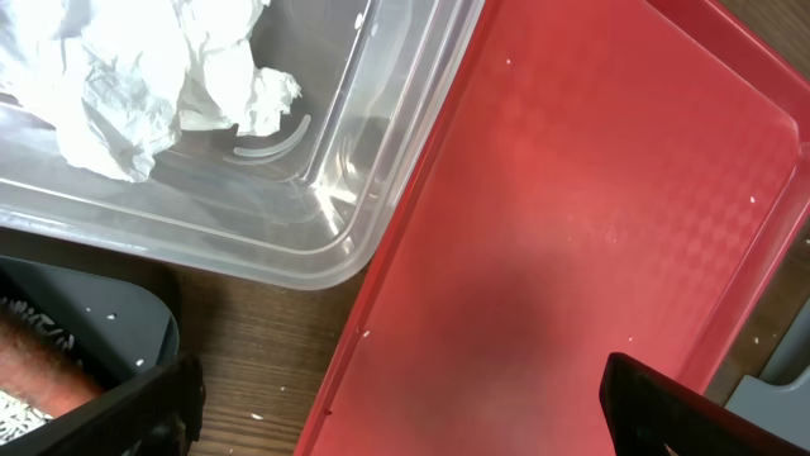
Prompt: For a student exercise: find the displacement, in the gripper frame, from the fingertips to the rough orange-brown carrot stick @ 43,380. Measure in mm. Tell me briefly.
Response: 162 millimeters left, 69 millimeters down and 63 millimeters forward.

